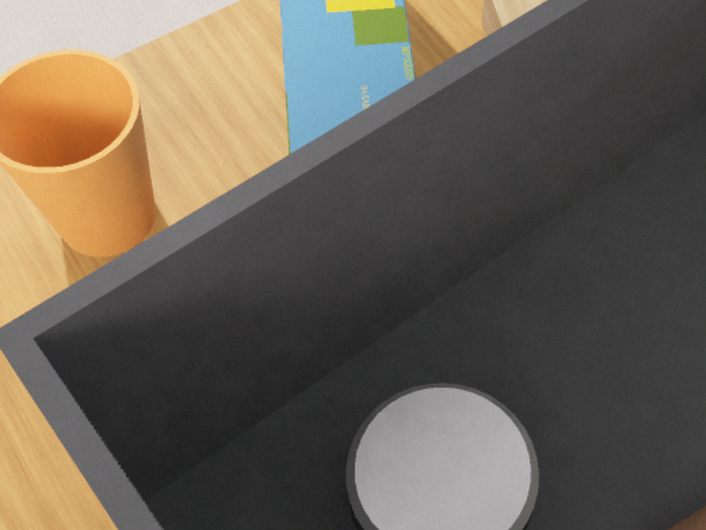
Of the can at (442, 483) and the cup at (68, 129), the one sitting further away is the cup.
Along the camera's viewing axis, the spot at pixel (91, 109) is 54.5 cm out.
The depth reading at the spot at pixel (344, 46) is 52.8 cm.
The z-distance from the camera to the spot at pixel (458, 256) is 51.7 cm.
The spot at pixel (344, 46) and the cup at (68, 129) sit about 15.0 cm from each other.
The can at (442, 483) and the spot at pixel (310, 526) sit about 6.9 cm from each other.
